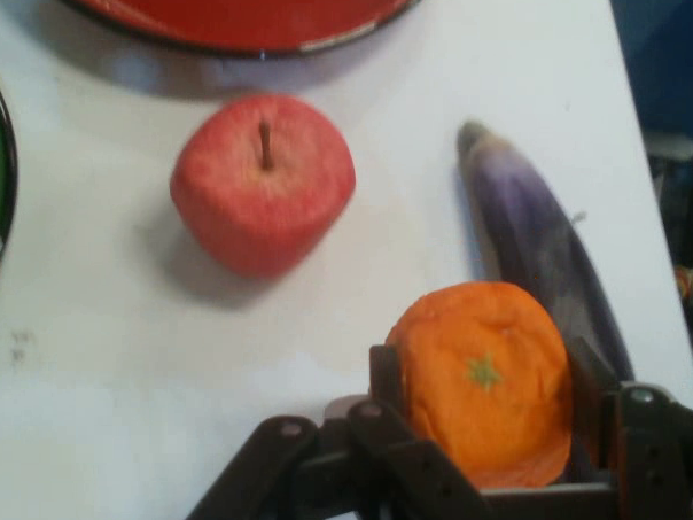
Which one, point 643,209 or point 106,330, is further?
point 643,209

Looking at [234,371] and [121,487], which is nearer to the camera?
[121,487]

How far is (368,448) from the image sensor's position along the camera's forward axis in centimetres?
12.1

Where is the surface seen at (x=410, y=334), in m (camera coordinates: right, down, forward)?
(0.016, 0.019, 0.174)

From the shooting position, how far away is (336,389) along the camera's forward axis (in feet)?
0.985

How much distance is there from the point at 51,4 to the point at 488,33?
22.3 centimetres

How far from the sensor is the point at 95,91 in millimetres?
327

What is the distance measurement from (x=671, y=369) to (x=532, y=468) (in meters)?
0.203

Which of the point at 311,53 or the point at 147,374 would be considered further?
the point at 311,53

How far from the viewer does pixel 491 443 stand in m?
0.155

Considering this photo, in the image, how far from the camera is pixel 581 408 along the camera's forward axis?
0.160 m

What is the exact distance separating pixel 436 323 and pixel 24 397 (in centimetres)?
18.5

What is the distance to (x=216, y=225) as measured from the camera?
0.861ft

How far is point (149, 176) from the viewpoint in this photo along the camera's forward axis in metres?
0.318

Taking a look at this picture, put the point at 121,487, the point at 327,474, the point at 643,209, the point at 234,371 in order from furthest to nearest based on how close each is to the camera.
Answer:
the point at 643,209, the point at 234,371, the point at 121,487, the point at 327,474

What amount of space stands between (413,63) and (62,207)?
7.38 inches

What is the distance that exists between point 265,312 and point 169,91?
118 mm

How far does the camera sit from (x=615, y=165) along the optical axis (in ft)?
1.197

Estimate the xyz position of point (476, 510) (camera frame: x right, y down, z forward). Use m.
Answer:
(0.018, 0.035, 0.097)

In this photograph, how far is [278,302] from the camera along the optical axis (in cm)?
30.9

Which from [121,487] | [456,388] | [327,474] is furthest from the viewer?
[121,487]

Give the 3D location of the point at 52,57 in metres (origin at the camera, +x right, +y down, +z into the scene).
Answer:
(-0.138, -0.095, 0.329)

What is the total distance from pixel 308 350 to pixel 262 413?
0.033 m
